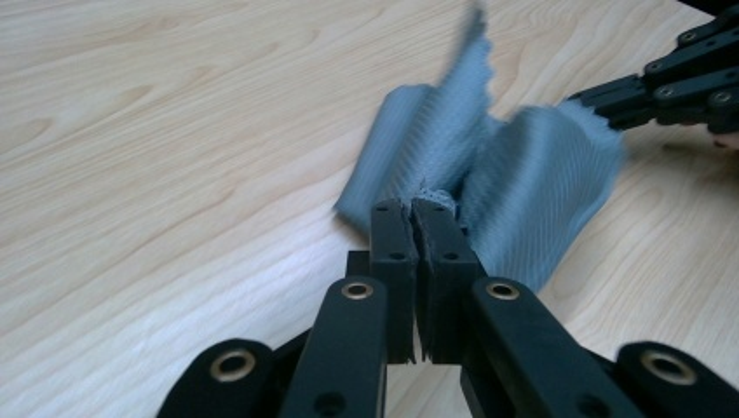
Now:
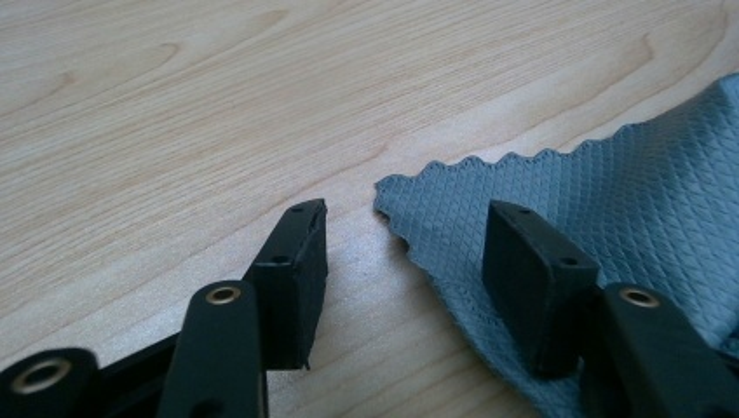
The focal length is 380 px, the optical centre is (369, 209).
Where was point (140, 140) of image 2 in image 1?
[16, 205]
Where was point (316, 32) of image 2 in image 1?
[177, 103]
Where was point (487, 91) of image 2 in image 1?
[312, 142]
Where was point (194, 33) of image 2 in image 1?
[65, 109]
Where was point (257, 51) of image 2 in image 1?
[124, 122]
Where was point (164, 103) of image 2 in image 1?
[39, 172]
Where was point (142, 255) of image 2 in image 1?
[22, 298]
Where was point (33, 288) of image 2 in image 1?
out of view
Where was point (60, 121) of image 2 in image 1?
out of view
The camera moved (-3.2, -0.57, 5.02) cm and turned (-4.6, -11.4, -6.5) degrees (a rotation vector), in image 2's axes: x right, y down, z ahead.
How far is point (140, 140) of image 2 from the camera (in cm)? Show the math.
Same point in image 1: (16, 205)
Lens distortion: small
Without the rotation = (16, 205) rotated by (4.6, 11.4, 6.5) degrees = (138, 146)
Disparity in y = 146 - 140 = 6 px, too small to triangulate
Depth ≈ 13.5 cm
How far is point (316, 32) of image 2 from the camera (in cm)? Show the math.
Same point in image 1: (177, 103)
Lens distortion: small
Without the rotation = (177, 103) rotated by (4.6, 11.4, 6.5) degrees = (274, 62)
Disparity in x = 274 - 316 = -42 px
Pixels from centre = 274 - 369 = -95 px
Depth = (focal length · move right - pixels from centre · move ahead) / disparity = (380 · (-3.2) - (-95) · 5.02) / (-42) = (-1216 - (-476.9)) / (-42) = -739.1 / (-42) = 17.6 cm
